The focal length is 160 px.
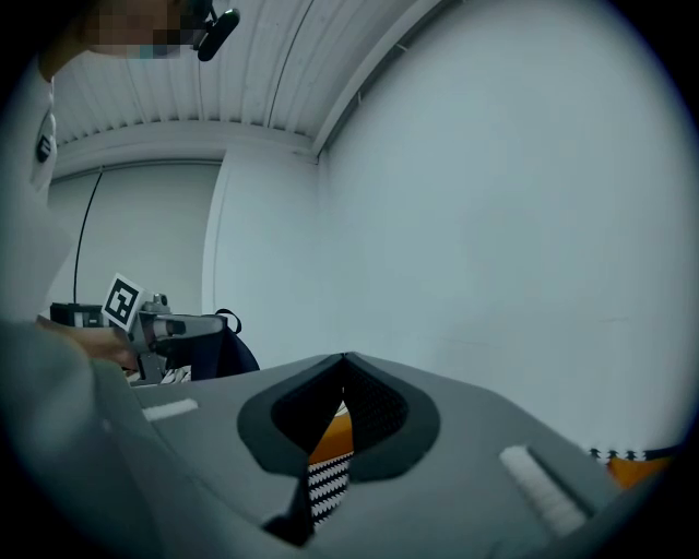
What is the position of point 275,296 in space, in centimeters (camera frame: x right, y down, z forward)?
(-66.4, 18.3, 140.4)

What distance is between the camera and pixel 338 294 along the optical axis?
1.345 metres

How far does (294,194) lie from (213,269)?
41.53 inches

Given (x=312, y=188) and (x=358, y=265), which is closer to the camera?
(x=358, y=265)

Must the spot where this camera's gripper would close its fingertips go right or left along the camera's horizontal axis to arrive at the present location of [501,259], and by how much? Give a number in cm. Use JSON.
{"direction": "right", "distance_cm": 51.4}

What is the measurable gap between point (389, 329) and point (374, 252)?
0.462m

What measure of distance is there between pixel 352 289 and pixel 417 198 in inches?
29.14

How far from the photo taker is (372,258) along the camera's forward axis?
3.315ft

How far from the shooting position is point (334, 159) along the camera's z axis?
1.507 meters

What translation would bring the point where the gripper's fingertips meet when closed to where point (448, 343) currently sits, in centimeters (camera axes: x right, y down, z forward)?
(41.7, 22.7, 49.2)

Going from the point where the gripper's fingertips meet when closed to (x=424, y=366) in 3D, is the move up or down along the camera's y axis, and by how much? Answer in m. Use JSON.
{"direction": "down", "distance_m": 0.375}

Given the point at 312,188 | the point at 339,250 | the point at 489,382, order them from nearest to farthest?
the point at 489,382 < the point at 339,250 < the point at 312,188

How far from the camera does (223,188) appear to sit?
1.237 meters

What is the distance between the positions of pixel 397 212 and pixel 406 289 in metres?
0.418

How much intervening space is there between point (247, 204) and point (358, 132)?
1194 mm

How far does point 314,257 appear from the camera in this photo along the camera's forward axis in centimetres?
160.4

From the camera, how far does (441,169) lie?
59.8 cm

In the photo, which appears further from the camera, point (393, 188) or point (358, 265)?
point (358, 265)

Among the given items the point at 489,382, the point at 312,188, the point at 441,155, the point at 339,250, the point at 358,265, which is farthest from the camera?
the point at 312,188

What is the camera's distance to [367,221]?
105.4 centimetres

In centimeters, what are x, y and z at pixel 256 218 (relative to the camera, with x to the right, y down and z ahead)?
(-87.4, -53.5, 137.7)

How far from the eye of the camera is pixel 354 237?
1.181 meters

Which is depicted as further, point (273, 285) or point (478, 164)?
point (273, 285)

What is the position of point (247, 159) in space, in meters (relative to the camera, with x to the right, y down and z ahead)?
(-1.065, -1.212, 1.345)

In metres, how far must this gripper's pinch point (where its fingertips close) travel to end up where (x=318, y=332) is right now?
1.553

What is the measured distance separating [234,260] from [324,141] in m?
1.536

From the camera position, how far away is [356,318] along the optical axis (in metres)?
1.142
